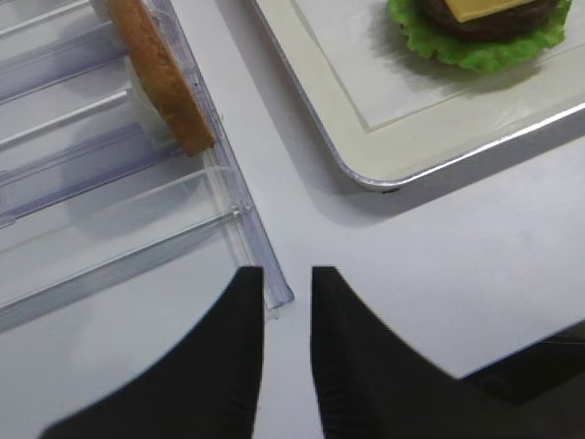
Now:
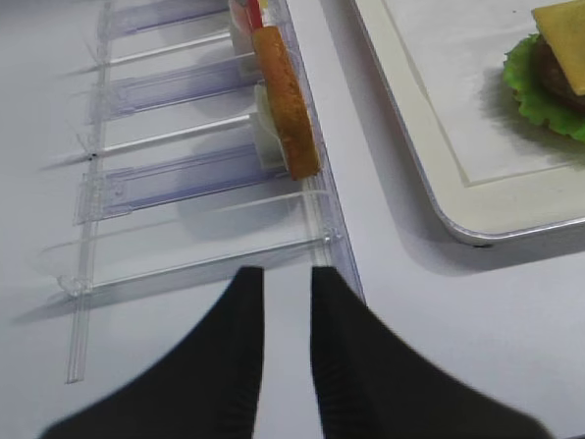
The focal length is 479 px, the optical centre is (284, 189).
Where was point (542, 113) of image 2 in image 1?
[430, 45]
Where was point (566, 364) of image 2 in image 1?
[480, 292]
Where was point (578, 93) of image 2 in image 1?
[460, 20]
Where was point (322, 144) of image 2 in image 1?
[213, 112]
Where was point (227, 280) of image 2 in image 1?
[137, 276]
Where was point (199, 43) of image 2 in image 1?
[59, 13]
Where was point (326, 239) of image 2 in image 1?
[235, 213]
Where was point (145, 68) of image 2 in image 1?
[1, 51]
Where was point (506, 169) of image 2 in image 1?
[403, 108]
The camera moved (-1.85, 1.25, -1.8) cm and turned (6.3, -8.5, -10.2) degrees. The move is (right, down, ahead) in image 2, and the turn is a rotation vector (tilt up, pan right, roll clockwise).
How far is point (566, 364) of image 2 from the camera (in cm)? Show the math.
In image 1: (480, 292)
Lens distortion: small
With the camera's turn undone = (480, 292) rotated by (-6.3, 8.5, 10.2) degrees = (548, 403)
Shift in y = 403 - 364 = 39 px
Pixels from centre = 403 - 189 = 214 px
Depth = (focal length * move down - pixels from centre * move ahead) / shift = (479 * 1.25 - 214 * (-1.8)) / 39 = (598.75 - (-385.2)) / 39 = 983.95 / 39 = 25.2 cm
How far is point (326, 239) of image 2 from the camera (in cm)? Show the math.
In image 1: (235, 213)
Lens distortion: small
With the camera's turn undone = (235, 213) rotated by (-6.3, 8.5, 10.2) degrees = (298, 263)
Shift in x = 298 - 326 = -28 px
Pixels from centre = 298 - 284 = 14 px
Depth = (focal length * move right - pixels from centre * move ahead) / shift = (479 * (-1.85) - 14 * (-1.8)) / (-28) = (-886.15 - (-25.2)) / (-28) = -860.95 / (-28) = 30.7 cm
